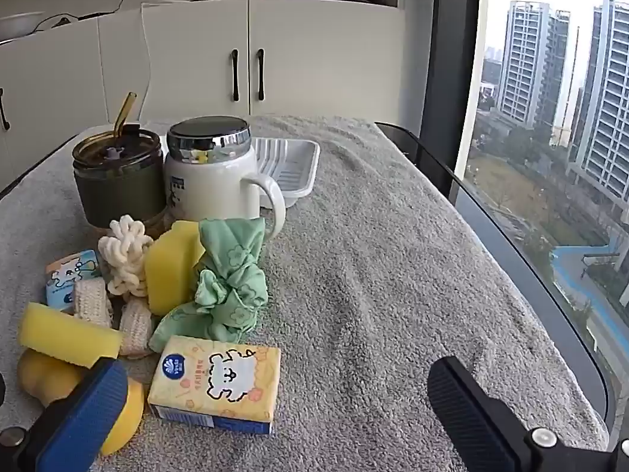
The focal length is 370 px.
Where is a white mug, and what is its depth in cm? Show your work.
Location: (213, 178)
Endpoints: (165, 177), (271, 177)
Size in pixels = 271 - 165 = 106 px
Physical size ≈ 9.2 cm
Depth = focal length * physical size / size in pixels = 370 * 9.2 / 106 = 32.1 cm
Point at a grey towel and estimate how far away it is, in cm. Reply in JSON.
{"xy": [382, 283], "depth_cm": 32.0}
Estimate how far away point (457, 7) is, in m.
0.646
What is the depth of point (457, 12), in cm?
65.4
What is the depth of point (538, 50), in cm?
92.3
